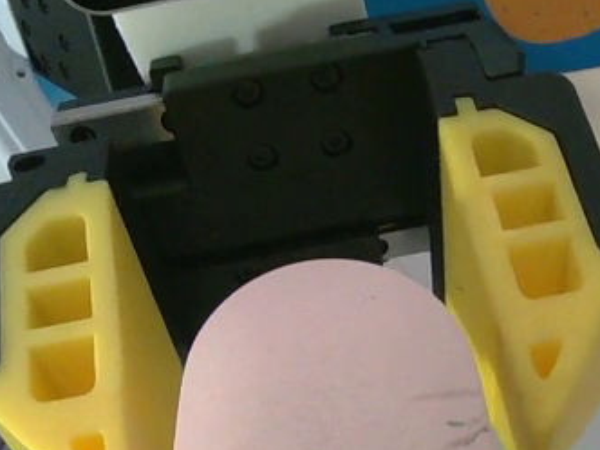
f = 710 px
Q1. So how far away from us is the spot at (503, 407) in this picture? Report lengths in millimeters.
A1. 106

Q2. I'd like to know which is nearer the camera: the spot at (434, 347) or the spot at (109, 4).
A2. spot at (434, 347)

Q3. What's the distance from my viewpoint to the spot at (362, 288)? Report lengths in millimeters.
A3. 99

Q4. Is the separation between the spot at (266, 55) and the camera under 70 mm? (Y/N)
A4. N.

Q5. What distance is the spot at (329, 98) from the camera at? Report lengths in millimeters.
A5. 151

Q6. Distance between the spot at (503, 407) and the spot at (329, 98) please
Report lengths in millimeters.
A6. 75

